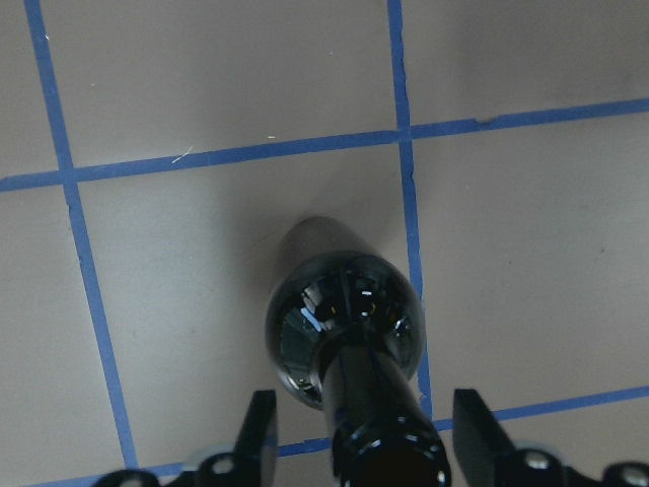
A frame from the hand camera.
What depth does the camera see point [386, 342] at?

Around 7.3 in.

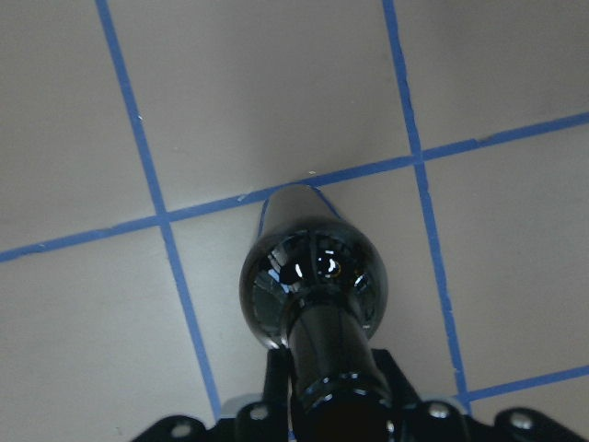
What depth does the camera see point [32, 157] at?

Around 15.3 in.

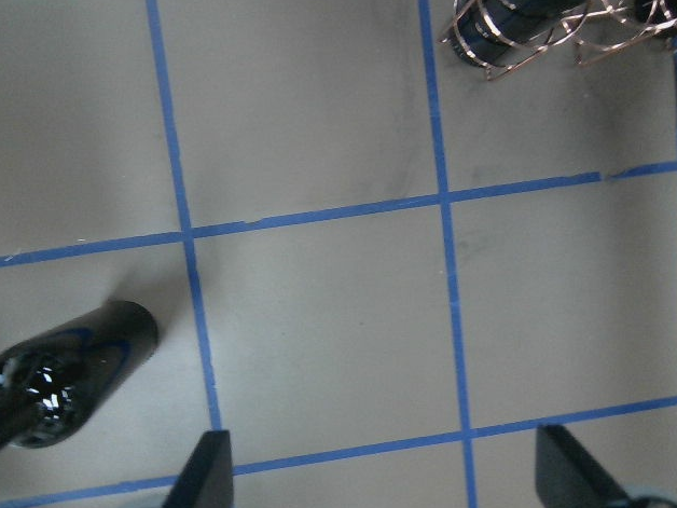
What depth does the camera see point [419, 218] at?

Around 18.6 in.

